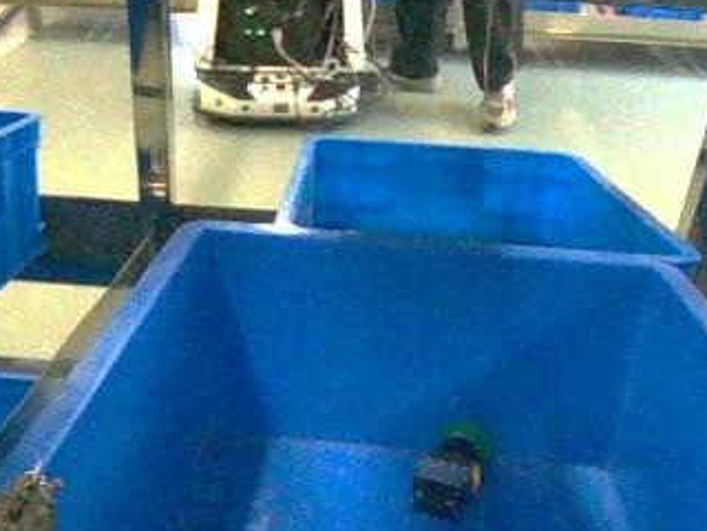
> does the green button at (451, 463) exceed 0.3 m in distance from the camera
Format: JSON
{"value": true}
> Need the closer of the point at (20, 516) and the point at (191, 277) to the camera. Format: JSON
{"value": "point at (20, 516)"}
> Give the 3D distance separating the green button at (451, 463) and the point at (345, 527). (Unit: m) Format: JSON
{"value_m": 0.09}
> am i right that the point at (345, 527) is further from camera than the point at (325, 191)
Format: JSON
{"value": false}
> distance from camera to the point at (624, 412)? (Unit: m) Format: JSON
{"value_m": 0.65}
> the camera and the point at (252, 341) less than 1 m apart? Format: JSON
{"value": true}
